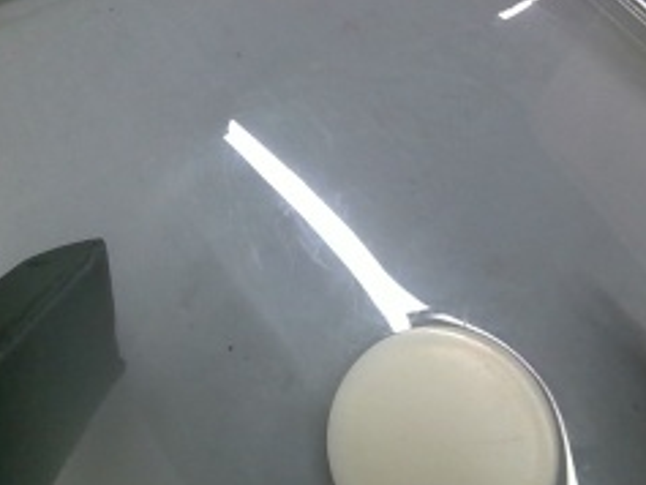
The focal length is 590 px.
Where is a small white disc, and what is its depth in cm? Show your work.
Location: (440, 442)
Endpoints: (328, 437), (560, 437)
Size in the image = 560 − 328 = 232 px
Actual size ≈ 3.5 cm
Depth = focal length × actual size / size in the image = 590 × 3.5 / 232 = 8.9 cm
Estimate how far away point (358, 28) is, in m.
0.140
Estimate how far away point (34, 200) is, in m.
0.121
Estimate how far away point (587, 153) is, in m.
0.121
